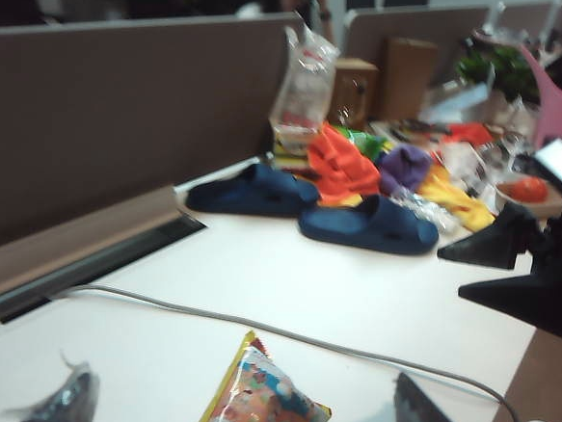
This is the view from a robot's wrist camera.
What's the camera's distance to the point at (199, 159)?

Roughly 0.943m from the viewpoint.

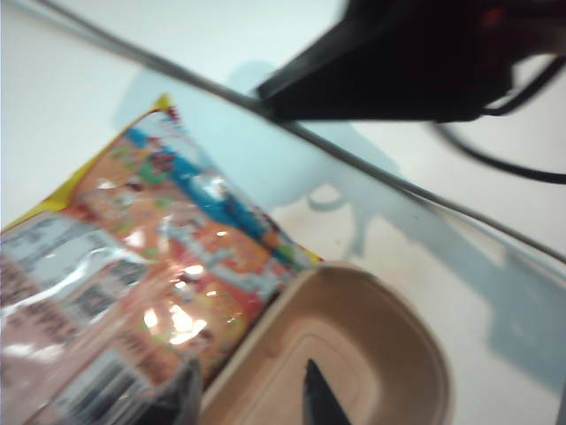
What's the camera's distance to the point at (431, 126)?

Roughly 0.418m from the viewpoint.

